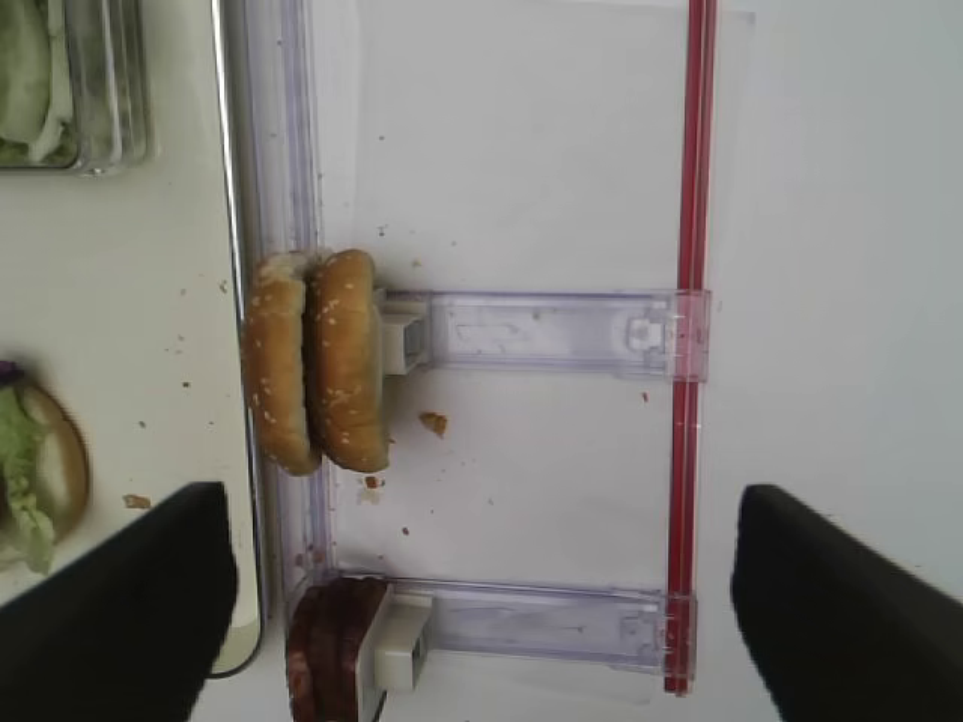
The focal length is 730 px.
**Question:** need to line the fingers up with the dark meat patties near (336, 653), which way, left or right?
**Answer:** Left, that's it.

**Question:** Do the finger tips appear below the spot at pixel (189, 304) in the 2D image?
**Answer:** Yes.

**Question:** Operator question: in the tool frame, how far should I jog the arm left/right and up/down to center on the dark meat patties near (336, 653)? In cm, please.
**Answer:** Shift 6 centimeters left and 15 centimeters down.

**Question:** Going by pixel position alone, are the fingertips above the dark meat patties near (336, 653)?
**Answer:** Yes.

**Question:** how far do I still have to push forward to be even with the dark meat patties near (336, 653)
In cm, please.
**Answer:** Approximately 13 centimeters.

